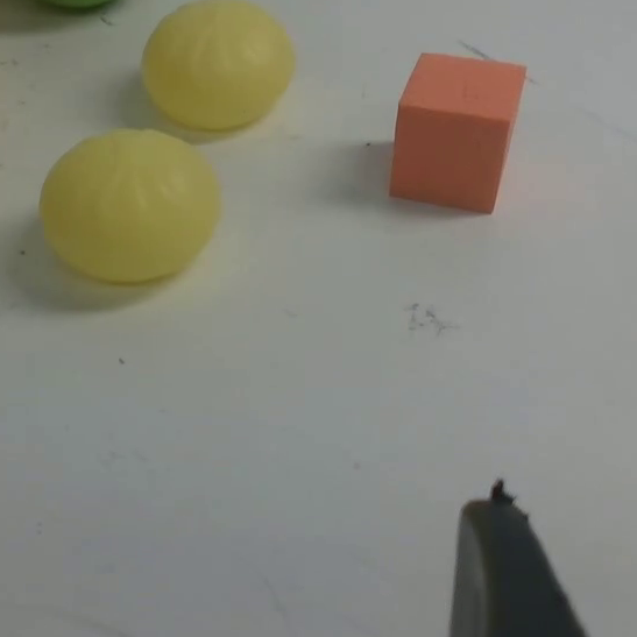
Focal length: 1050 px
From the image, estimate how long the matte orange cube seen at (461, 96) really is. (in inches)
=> 1.9 in
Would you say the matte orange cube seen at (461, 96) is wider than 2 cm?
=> Yep
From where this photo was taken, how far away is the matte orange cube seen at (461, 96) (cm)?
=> 32.8 cm
